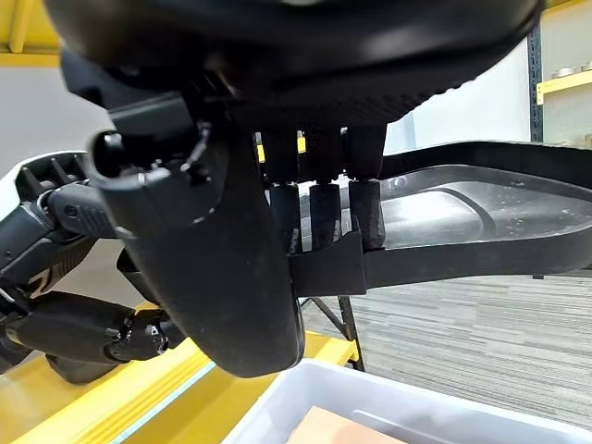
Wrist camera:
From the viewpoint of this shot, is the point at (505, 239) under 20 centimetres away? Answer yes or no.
Yes.
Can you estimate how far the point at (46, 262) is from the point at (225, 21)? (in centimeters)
23
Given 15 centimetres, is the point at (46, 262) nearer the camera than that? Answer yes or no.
No.
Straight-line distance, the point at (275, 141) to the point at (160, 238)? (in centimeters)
6
